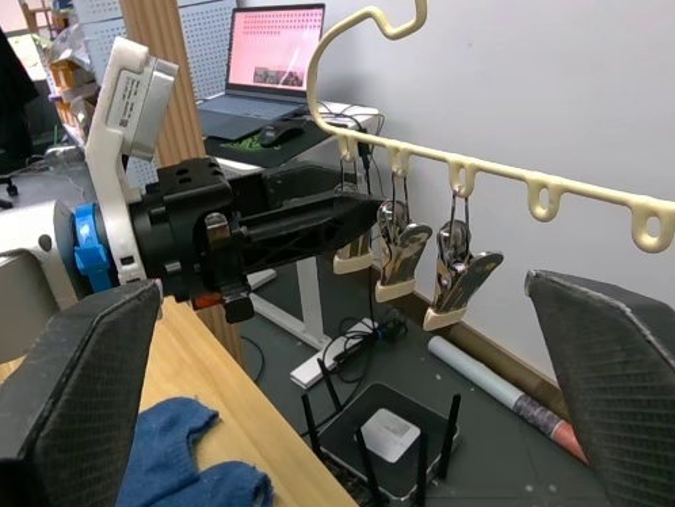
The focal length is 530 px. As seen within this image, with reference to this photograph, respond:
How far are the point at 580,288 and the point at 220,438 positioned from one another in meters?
0.38

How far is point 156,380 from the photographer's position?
1.559 ft

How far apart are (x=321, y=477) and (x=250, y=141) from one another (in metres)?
0.86

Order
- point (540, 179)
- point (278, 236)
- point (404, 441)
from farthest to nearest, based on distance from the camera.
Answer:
point (404, 441), point (278, 236), point (540, 179)

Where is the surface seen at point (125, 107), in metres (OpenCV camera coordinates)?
(-0.088, -0.060, 0.211)

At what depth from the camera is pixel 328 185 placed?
0.28 metres

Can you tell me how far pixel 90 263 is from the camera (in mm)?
212

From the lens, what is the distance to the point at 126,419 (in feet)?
0.28

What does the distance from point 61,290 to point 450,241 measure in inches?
6.52

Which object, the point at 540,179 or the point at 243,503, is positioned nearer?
the point at 540,179

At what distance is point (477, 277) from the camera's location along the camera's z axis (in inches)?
9.09

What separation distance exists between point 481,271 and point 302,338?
1.24m

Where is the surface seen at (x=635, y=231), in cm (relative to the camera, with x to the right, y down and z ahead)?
(8.8, -0.7, 16.3)

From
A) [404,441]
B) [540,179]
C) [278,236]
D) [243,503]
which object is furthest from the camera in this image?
[404,441]

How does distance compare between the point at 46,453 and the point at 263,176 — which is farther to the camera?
the point at 263,176

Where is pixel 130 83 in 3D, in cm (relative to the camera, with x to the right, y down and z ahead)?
(-8.5, -7.0, 20.9)

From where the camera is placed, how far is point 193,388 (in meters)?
0.47

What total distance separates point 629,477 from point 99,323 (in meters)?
0.08

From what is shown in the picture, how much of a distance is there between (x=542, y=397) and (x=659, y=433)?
122.6cm

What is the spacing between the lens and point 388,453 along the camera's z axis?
3.533 feet

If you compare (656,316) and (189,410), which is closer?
(656,316)

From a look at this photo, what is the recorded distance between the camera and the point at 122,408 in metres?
0.08

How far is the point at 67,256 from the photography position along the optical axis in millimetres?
218
